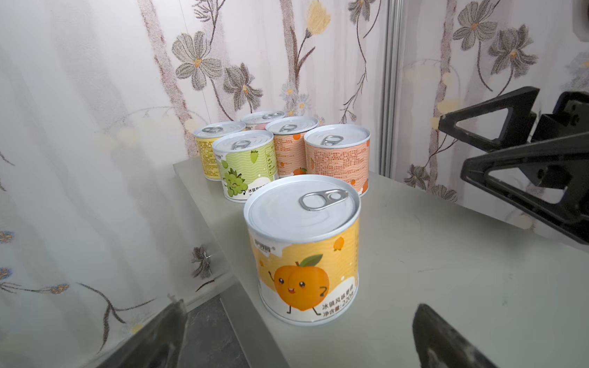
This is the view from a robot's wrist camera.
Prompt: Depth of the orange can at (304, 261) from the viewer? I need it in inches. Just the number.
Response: 4.9

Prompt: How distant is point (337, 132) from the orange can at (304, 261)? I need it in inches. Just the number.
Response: 7.3

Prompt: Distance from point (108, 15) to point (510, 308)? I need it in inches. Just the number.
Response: 23.6

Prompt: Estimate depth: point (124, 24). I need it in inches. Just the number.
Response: 15.6

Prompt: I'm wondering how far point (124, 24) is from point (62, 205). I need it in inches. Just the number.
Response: 12.5

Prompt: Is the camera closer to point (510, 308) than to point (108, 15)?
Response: yes

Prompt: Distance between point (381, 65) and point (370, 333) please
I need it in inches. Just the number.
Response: 32.2

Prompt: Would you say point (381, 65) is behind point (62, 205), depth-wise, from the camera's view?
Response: yes

